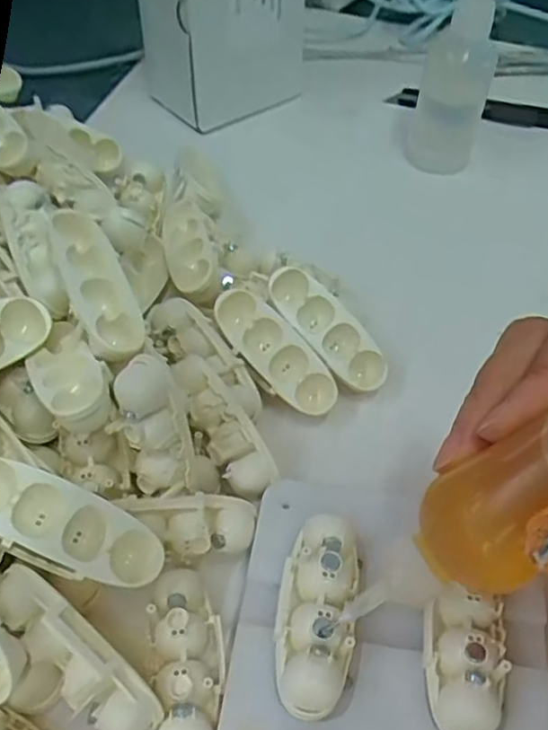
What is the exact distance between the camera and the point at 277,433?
276 millimetres

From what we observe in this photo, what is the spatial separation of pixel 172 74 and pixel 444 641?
368 mm

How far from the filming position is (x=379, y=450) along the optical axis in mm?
275

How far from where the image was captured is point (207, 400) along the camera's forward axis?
0.840ft

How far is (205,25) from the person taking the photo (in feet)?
1.277

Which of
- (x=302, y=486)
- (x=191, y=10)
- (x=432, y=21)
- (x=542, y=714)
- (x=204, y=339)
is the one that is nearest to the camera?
(x=542, y=714)

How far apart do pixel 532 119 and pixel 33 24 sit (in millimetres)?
404

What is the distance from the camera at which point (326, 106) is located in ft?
1.523

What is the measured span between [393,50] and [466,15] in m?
0.178

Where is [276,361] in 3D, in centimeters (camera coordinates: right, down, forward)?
(0.1, -0.1, 28.2)

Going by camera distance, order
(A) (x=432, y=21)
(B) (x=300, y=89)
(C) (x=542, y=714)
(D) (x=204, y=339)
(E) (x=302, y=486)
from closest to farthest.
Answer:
(C) (x=542, y=714) → (E) (x=302, y=486) → (D) (x=204, y=339) → (B) (x=300, y=89) → (A) (x=432, y=21)

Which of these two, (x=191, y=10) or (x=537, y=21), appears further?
(x=537, y=21)

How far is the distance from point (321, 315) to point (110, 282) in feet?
0.302

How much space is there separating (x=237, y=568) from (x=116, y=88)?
386 mm

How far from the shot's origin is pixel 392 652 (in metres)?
0.200

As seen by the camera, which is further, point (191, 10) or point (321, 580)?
point (191, 10)

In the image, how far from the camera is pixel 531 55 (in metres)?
0.507

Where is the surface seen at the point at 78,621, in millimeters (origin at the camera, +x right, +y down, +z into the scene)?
(-58, 77, 193)

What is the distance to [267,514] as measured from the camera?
0.235 metres

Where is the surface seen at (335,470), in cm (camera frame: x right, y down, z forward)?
(2.5, 4.4, 26.7)

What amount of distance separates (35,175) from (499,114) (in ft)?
0.974

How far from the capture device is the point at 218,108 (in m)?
0.427

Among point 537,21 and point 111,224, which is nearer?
point 111,224
